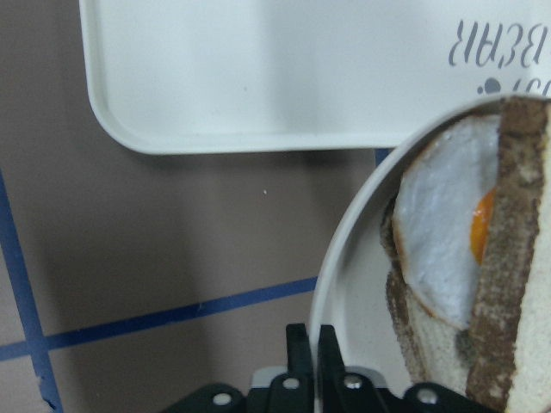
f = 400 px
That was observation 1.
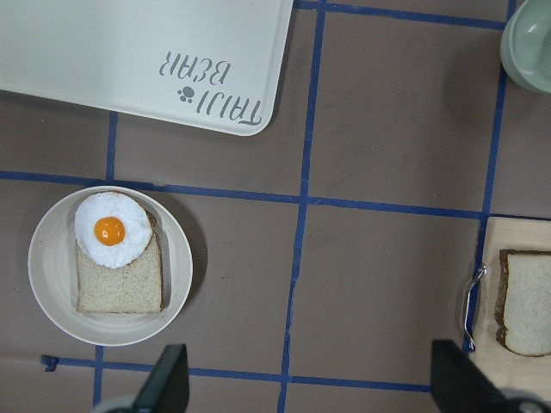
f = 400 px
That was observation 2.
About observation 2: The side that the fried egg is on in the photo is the left.
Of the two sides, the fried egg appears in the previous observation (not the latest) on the right.
